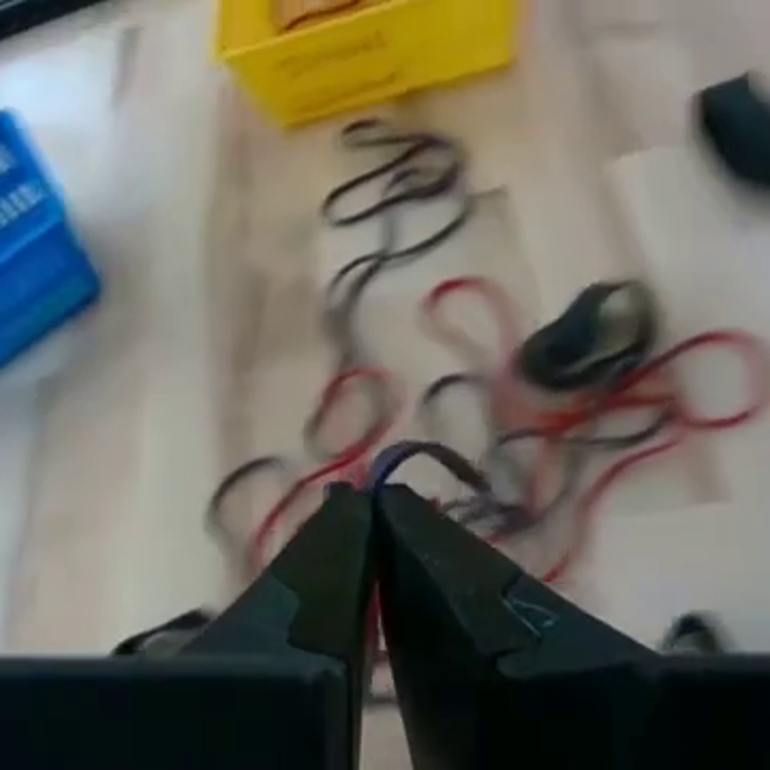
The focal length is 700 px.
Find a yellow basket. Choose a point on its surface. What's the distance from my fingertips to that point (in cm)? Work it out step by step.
Where the fingertips would meet: at (374, 512), depth ≈ 11.0 cm
Yellow basket: at (396, 45), depth ≈ 32.2 cm
Ahead = object depth - fingertip depth = 32.2 - 11.0 = 21.2 cm
Right of the fingertips ≈ 3.0 cm
Down from the fingertips ≈ -18.0 cm
Straight-line distance = sqrt(ahead^2 + right^2 + down^2) = sqrt(21.2^2 + 3.0^2 + (-18.0)^2) = 28.0 cm
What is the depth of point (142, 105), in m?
0.424
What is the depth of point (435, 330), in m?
0.282
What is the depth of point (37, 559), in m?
0.292
